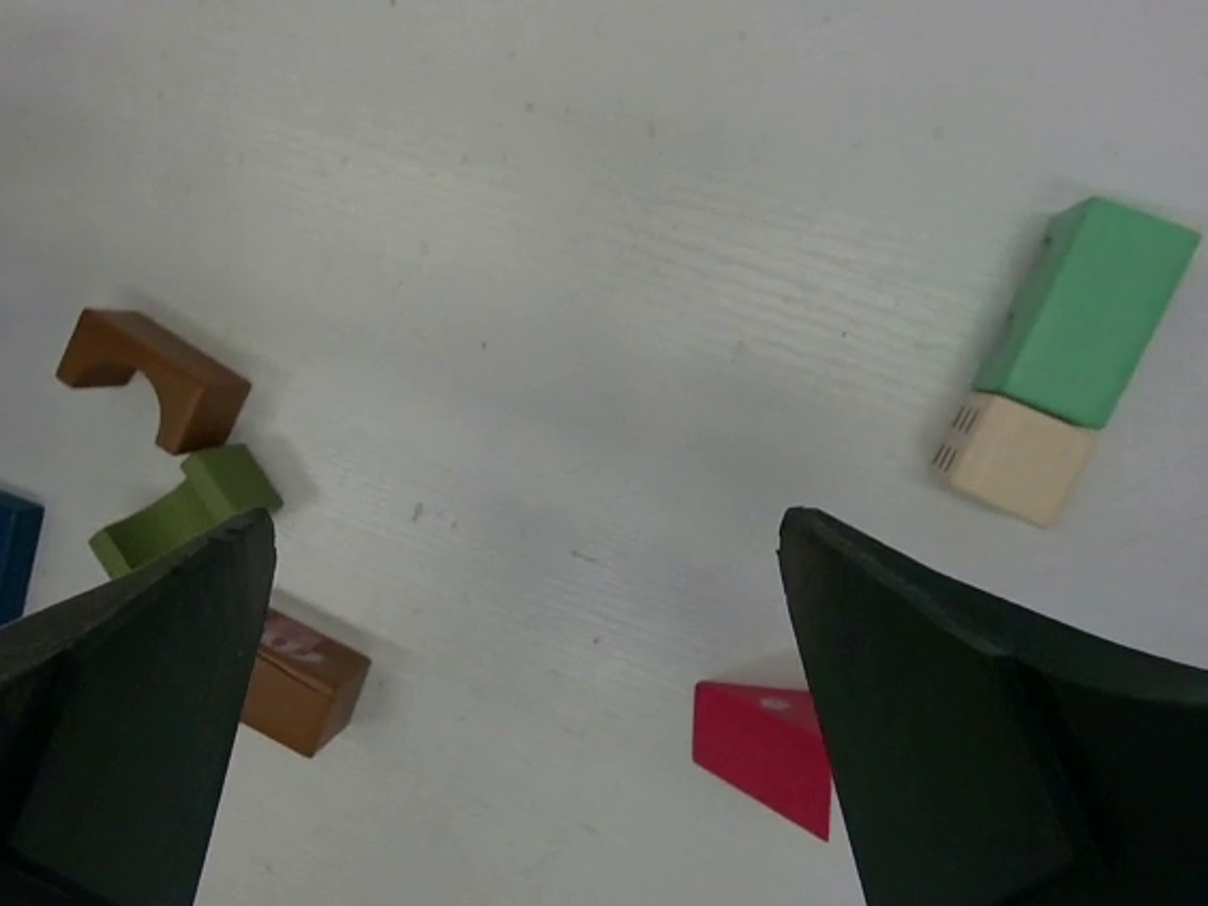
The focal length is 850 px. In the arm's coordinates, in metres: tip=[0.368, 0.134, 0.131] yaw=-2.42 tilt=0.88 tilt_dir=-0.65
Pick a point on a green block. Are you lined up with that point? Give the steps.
Green block: pixel (1091, 305)
Where the gripper would land if lowered straight down: (636, 451)
Gap right in the picture ≈ 0.128 m
Gap up in the picture ≈ 0.044 m
Picture right, in the arm's axes = (cos(yaw), sin(yaw)) = (cos(-2.42), sin(-2.42)) = (-0.751, -0.661)
Picture up, in the arm's axes = (-sin(yaw), cos(yaw)) = (0.661, -0.751)
Move = gap right × picture right + gap up × picture up = 0.128 × (-0.751, -0.661) + 0.044 × (0.661, -0.751) = (-0.067, -0.118) m
Goal = tip + move = (0.368, 0.134) + (-0.067, -0.118) = (0.301, 0.016) m
Distance to move = √((-0.067)² + (-0.118)²) = 0.136 m
Lined up (within 0.02 m)? 0.136 ≥ 0.02, so no
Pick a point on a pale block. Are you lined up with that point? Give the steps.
Pale block: pixel (1009, 457)
Where the gripper would land if lowered straight down: (636, 451)
Gap right in the picture ≈ 0.109 m
Gap up in the picture ≈ 0.003 m
Picture right, in the arm's axes = (cos(yaw), sin(yaw)) = (cos(-2.42), sin(-2.42)) = (-0.751, -0.661)
Picture up, in the arm's axes = (-sin(yaw), cos(yaw)) = (0.661, -0.751)
Move = gap right × picture right + gap up × picture up = 0.109 × (-0.751, -0.661) + 0.003 × (0.661, -0.751) = (-0.080, -0.074) m
Goal = tip + move = (0.368, 0.134) + (-0.080, -0.074) = (0.288, 0.060) m
Distance to move = √((-0.080)² + (-0.074)²) = 0.109 m
Lined up (within 0.02 m)? 0.109 ≥ 0.02, so no
